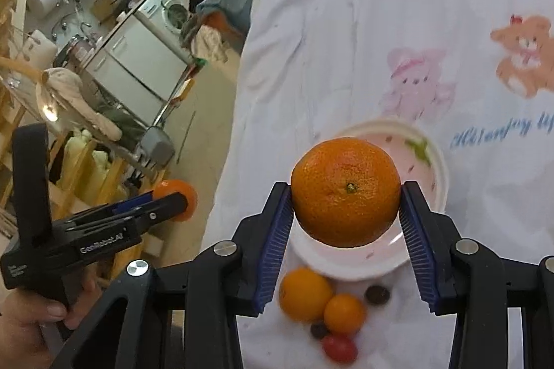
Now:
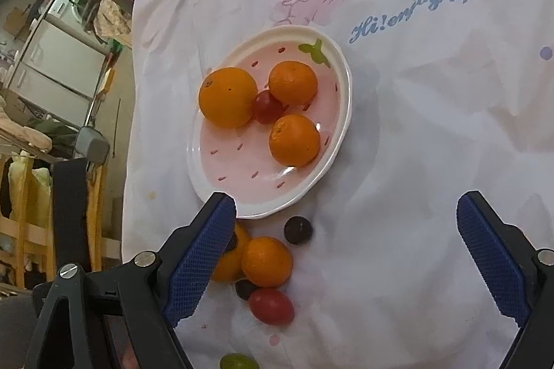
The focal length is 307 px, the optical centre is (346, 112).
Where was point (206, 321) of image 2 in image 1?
[274, 349]
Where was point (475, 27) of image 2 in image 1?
[553, 157]
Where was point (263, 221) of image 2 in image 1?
[349, 283]
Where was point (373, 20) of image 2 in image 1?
[473, 132]
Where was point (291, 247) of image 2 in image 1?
[367, 306]
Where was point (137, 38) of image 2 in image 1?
[243, 80]
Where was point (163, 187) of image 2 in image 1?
hidden
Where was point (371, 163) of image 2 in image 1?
hidden
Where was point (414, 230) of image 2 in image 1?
hidden
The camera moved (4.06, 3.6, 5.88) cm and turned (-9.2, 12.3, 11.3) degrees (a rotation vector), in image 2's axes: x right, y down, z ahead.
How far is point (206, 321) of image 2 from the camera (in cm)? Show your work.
In image 1: (274, 349)
Lens distortion: too large to triangulate
Depth ≈ 21.6 cm
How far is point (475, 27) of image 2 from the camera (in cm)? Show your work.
In image 1: (553, 157)
Lens distortion: too large to triangulate
Depth ≈ 23.2 cm
